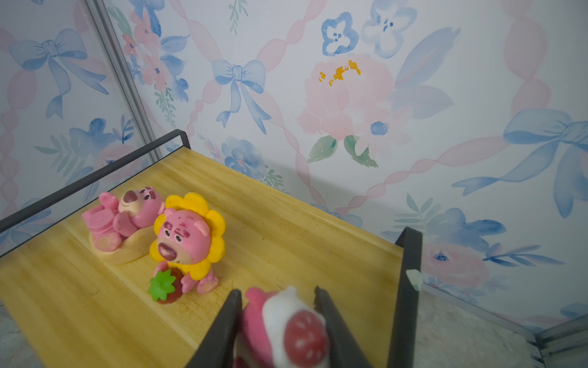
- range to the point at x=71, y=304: 15 centimeters
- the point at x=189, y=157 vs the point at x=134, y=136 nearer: the point at x=189, y=157
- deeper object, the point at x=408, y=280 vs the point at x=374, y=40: the point at x=374, y=40
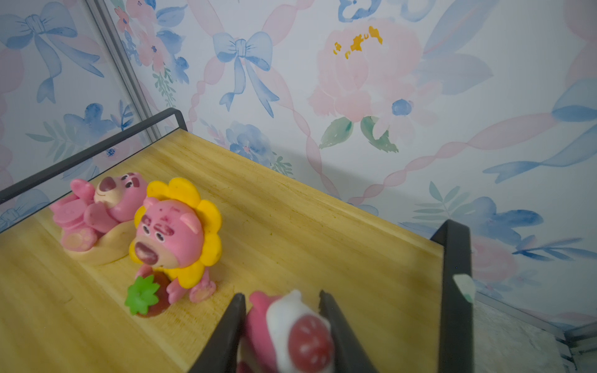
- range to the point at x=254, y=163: 21 centimeters
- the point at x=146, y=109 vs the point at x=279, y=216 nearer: the point at x=279, y=216
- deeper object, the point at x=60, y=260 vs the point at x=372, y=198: the point at x=372, y=198
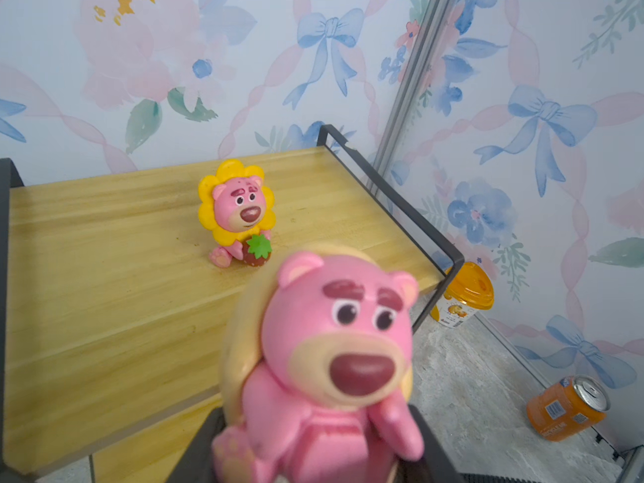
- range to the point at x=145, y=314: 20 centimeters
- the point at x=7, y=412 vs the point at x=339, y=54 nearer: the point at x=7, y=412
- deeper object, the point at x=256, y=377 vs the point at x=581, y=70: the point at x=581, y=70
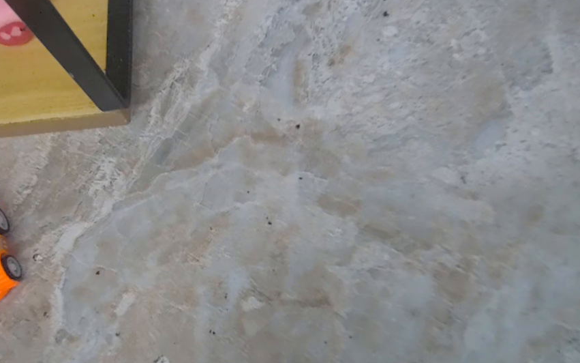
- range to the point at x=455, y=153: 20 centimeters
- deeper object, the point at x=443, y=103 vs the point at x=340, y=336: the point at x=443, y=103
